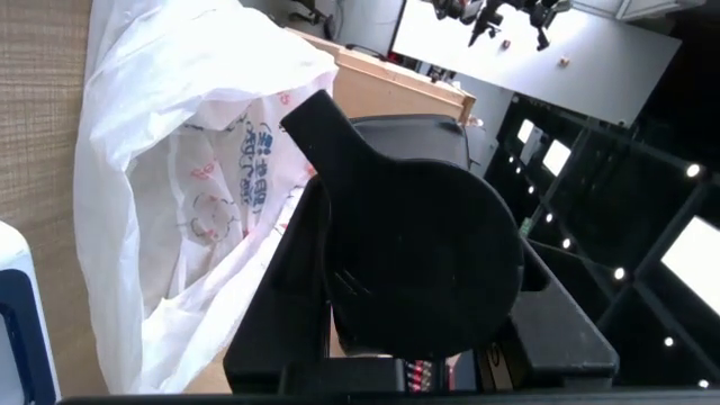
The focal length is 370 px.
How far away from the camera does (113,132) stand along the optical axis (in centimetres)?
17.7

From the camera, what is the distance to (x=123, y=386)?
0.693 feet

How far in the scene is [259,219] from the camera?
44.0 cm

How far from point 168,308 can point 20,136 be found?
0.193 m

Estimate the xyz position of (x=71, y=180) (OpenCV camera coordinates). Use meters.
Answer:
(-0.178, -0.012, 0.226)

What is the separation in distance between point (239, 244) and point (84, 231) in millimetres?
197

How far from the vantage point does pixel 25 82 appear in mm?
181

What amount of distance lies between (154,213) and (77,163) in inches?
4.39

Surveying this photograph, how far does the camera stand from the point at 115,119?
0.593 feet

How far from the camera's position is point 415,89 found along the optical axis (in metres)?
0.678

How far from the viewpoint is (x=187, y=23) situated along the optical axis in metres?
0.216

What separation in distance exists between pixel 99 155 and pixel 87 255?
0.066 meters

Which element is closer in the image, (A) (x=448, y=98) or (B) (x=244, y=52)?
(B) (x=244, y=52)

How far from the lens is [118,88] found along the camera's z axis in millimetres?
191

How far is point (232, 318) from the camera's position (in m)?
0.322

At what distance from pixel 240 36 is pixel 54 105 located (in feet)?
0.358

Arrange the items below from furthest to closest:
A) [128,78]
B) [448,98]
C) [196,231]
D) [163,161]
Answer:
1. [448,98]
2. [196,231]
3. [163,161]
4. [128,78]

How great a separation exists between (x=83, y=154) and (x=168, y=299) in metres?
0.210

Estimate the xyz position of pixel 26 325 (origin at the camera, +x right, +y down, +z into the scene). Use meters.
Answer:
(-0.145, 0.055, 0.159)

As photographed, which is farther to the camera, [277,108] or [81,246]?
[277,108]

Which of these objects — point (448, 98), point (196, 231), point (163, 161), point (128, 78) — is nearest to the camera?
point (128, 78)

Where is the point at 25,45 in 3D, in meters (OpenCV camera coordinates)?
(-0.160, -0.074, 0.175)

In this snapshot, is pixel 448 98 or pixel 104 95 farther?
pixel 448 98
